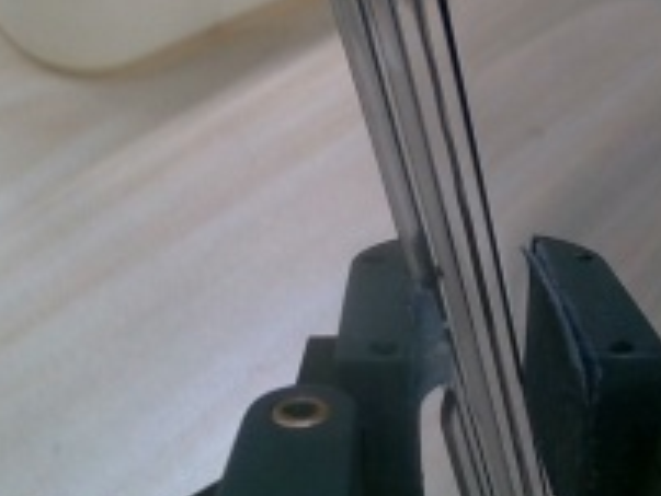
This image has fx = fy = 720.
Along the viewing direction, how far away is the point at (202, 192)? (in cm)

That's 21.2 cm.

How far does the camera sit from the point at (310, 57)? (in cm)

It's about 24.9 cm away.

Let me know whether the point at (268, 458) is farther from the camera than 10 cm. True or false?

False

